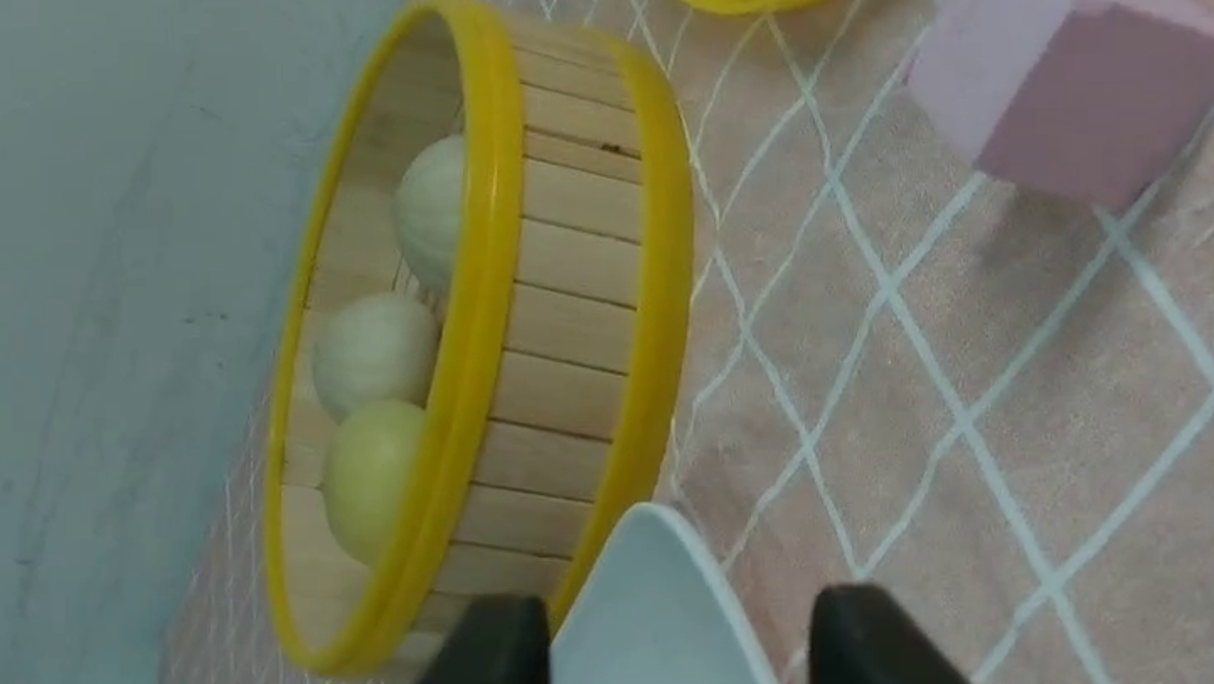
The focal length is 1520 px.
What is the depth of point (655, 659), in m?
0.385
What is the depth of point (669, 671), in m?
0.380
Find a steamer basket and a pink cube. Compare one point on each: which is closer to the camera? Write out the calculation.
Steamer basket: at (566, 305), depth ≈ 41.3 cm
Pink cube: at (1075, 61), depth ≈ 24.5 cm
Depths: 24.5 < 41.3
Closer: pink cube
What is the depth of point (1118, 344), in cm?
26.4
